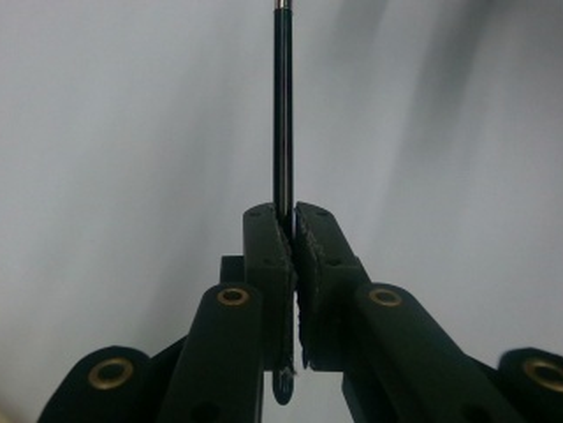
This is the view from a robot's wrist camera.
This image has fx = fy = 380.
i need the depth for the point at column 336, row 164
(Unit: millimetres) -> 201 millimetres.
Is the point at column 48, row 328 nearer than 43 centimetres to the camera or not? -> Yes.
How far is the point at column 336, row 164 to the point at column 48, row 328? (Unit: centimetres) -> 16.5 centimetres.
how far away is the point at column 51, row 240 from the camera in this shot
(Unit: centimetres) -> 18.7 centimetres.
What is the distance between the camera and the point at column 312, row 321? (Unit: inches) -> 3.2 inches.
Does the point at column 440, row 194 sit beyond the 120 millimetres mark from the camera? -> Yes.
